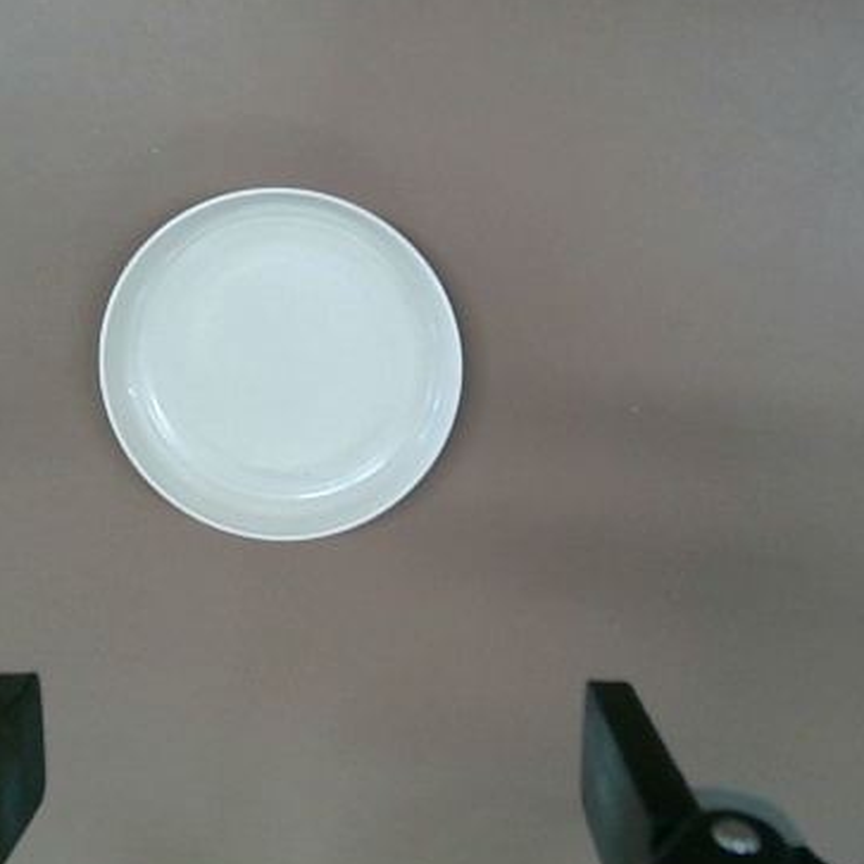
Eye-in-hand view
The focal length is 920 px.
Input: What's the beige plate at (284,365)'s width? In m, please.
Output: 0.200m
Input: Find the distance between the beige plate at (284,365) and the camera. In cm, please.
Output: 52.5cm
